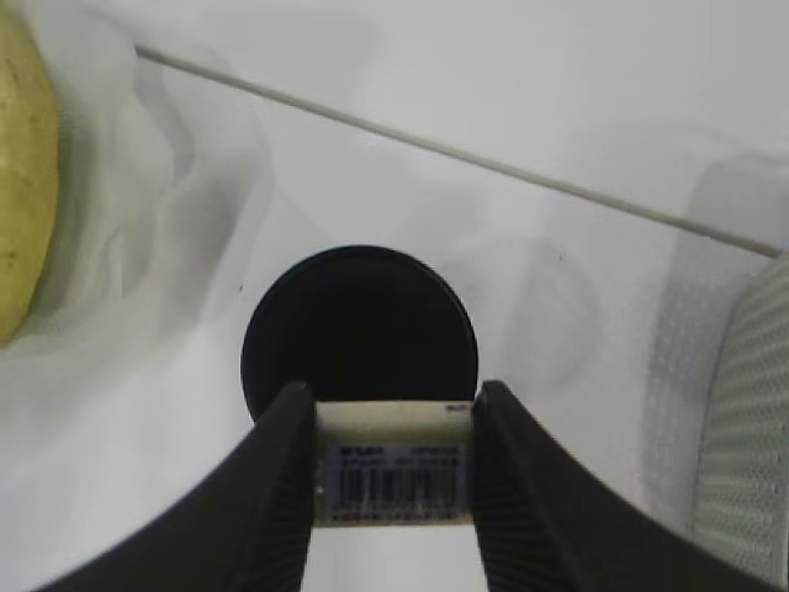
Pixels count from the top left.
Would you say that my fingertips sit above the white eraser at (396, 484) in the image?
Yes.
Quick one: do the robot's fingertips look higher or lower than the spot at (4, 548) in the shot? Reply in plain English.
In the shot, the robot's fingertips appear higher than the spot at (4, 548).
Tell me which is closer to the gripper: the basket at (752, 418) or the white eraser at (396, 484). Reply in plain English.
The white eraser is the closer one.
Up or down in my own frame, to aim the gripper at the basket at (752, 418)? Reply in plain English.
It's down in the gripper's frame.
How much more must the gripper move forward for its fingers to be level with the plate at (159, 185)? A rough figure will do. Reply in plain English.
20 cm ahead.
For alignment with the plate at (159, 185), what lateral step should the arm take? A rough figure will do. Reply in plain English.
11 cm to the left.
